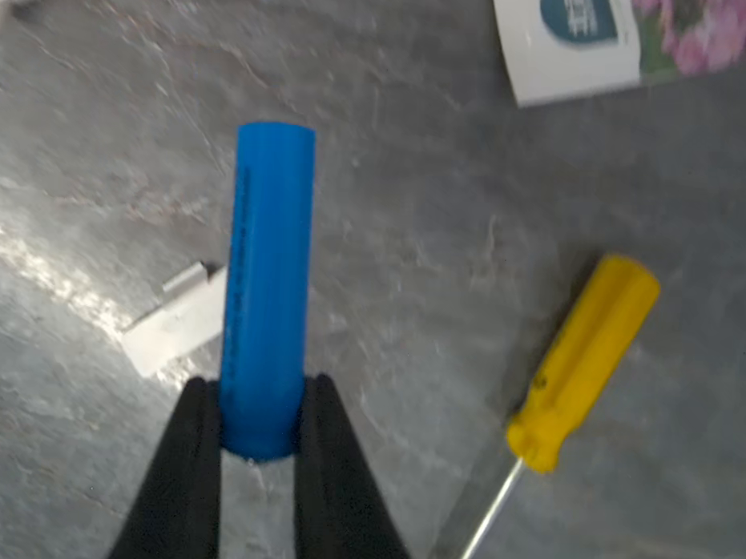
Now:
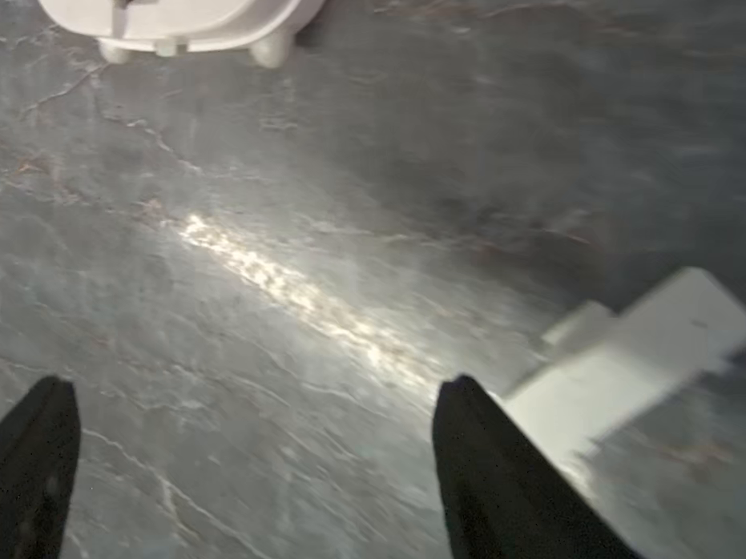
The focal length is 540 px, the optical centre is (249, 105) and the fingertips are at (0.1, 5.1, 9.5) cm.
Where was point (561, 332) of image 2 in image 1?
[174, 283]
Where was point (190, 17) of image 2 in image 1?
out of view
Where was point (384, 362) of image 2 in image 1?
[36, 301]
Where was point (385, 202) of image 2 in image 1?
[64, 169]
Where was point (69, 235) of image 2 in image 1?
out of view
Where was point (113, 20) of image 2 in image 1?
out of view
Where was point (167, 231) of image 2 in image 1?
out of view
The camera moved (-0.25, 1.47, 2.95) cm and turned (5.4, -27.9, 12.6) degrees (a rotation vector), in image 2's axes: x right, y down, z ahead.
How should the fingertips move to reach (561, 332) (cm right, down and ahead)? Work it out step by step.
Match in image 1: (174, 283)
Lens distortion: small
Corrected for the turn = (174, 283) rotated by (-5.4, 27.9, -12.6) degrees = (499, 340)
Parallax in x = 499 - 561 = -62 px
Pixels from centre = 499 - 249 = 250 px
Depth = (focal length * move right - pixels from centre * move ahead) / parallax = (540 * (-0.25) - 250 * 2.95) / (-62) = (-135 - 737.5) / (-62) = -872.5 / (-62) = 14.1 cm
Right of the camera ≈ 8.2 cm
Down from the camera ≈ 5.6 cm
From the fingertips = (right, down, depth) - fingertips = (8.2, 5.6, 14.1) - (0.1, 5.1, 9.5) = (8.1, 0.5, 4.6) cm
If I closed now, would that point be between the fingertips? no
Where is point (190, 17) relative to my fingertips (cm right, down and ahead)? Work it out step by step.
Match in image 1: out of view, so can't triangulate
Estimated depth ≈ 13.5 cm
Right of the camera = (x - centre x) * depth / focal length = (190 - 249) * 13.5 / 540 = -1.5 cm
Down from the camera = (y - centre y) * depth / focal length = (17 - 105) * 13.5 / 540 = -2.2 cm
From the fingertips = (right, down, depth) - fingertips = (-1.5, -2.2, 13.5) - (0.1, 5.1, 9.5) = (-1.6, -7.3, 4.0) cm
If I closed now, would that point be between the fingertips? no
